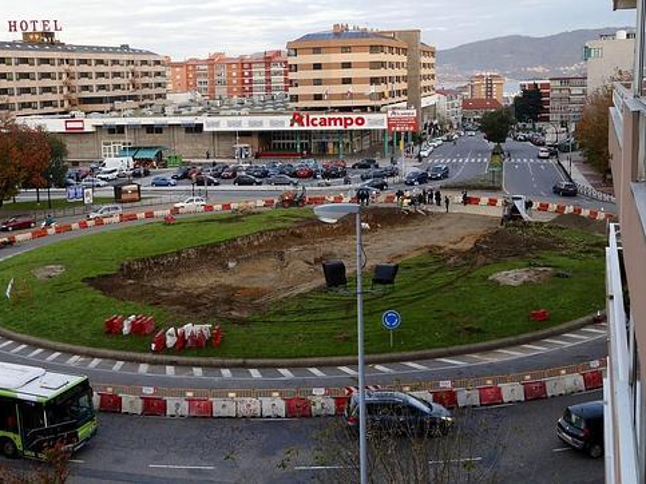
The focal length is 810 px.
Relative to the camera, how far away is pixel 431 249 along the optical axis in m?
38.8

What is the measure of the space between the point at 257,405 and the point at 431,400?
4385mm

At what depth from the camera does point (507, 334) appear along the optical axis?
25.8 m

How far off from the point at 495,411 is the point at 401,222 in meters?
26.5

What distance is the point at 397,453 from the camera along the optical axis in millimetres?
15298

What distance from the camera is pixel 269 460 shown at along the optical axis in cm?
1812

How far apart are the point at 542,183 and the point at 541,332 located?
41494 millimetres

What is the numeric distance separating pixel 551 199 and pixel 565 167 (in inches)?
814

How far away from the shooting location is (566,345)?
25398 millimetres

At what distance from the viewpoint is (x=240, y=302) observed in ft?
101

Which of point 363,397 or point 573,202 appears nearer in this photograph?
point 363,397

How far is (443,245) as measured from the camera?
40.1 meters

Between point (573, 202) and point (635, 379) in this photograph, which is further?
point (573, 202)

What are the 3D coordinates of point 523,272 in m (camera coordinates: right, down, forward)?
(7.99, 1.20, 32.77)

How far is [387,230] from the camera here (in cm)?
4458

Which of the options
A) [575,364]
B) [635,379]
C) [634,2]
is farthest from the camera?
[575,364]

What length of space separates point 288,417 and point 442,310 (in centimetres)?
944

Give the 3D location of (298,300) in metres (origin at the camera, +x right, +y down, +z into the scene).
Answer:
(-0.91, 2.21, 30.74)

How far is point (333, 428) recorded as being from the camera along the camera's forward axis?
16151 mm

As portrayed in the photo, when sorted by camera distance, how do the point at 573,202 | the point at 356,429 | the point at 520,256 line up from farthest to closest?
the point at 573,202 > the point at 520,256 > the point at 356,429

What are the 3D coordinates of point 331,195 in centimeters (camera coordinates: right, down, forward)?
(59, -344, 6065)

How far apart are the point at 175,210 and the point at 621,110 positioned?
47.4 meters
